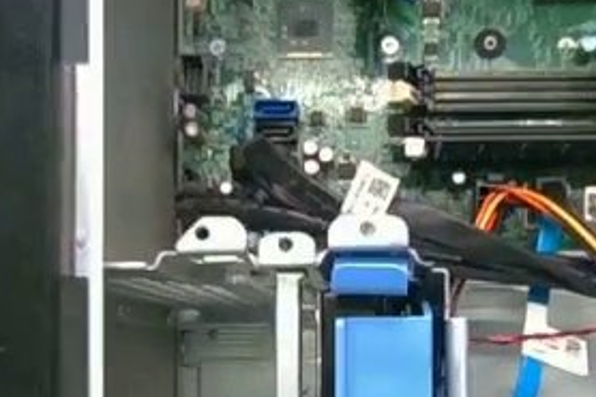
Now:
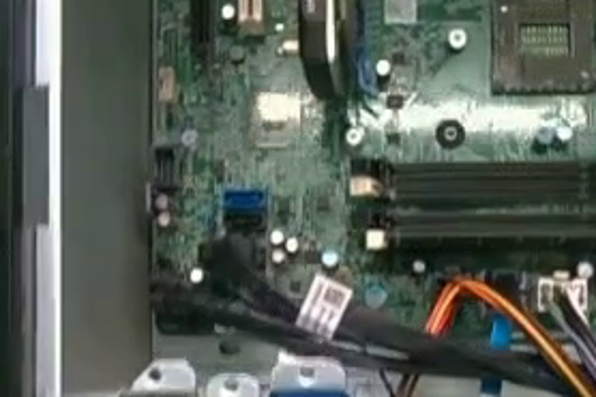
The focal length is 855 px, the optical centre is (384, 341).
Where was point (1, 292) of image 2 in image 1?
[38, 132]
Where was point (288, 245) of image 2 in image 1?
[321, 155]
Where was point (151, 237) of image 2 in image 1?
[176, 149]
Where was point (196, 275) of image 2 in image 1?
[225, 188]
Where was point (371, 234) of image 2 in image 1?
[410, 142]
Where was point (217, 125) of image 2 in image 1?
[246, 34]
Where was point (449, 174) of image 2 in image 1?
[489, 83]
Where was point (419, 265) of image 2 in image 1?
[458, 176]
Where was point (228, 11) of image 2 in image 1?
out of view
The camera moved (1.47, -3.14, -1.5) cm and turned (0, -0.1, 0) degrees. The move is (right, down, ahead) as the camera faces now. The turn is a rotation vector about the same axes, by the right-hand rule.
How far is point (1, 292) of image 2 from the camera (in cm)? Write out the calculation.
Same point in image 1: (38, 132)
Lens distortion: small
Corrected for the turn = (38, 132) rotated by (0, 0.1, 0) degrees = (40, 132)
Shift in y = 132 - 292 = -160 px
Pixels from centre = 132 - 341 = -209 px
Depth = (focal length × move down - pixels from centre × move ahead) / shift = (855 × (-3.14) - (-209) × (-1.5)) / (-160) = (-2684.7 - 313.5) / (-160) = -2998.2 / (-160) = 18.7 cm
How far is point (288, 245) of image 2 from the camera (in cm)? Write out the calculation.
Same point in image 1: (321, 155)
Lens distortion: small
Corrected for the turn = (321, 155) rotated by (0, 0.1, 0) degrees = (323, 155)
Shift in y = 155 - 245 = -90 px
Pixels from centre = 155 - 341 = -186 px
Depth = (focal length × move down - pixels from centre × move ahead) / shift = (855 × (-3.14) - (-186) × (-1.5)) / (-90) = (-2684.7 - 279) / (-90) = -2963.7 / (-90) = 32.9 cm
